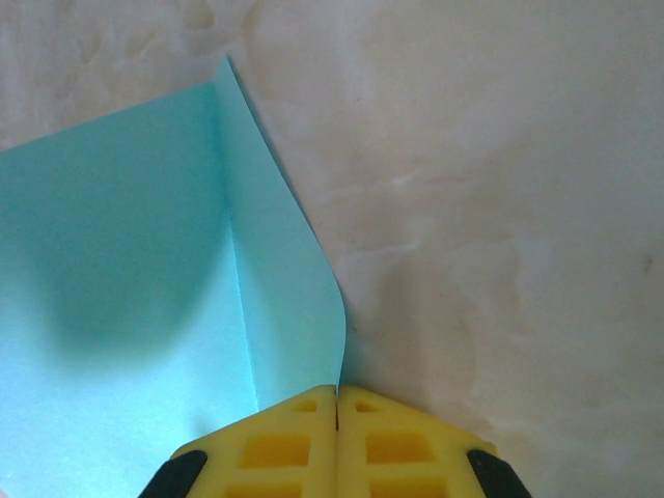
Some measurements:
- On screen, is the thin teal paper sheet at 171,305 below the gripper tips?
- no
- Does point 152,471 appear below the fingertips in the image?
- yes
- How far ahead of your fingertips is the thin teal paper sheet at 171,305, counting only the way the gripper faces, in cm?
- about 3cm
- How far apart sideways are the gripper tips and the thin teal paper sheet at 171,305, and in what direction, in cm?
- left 5cm
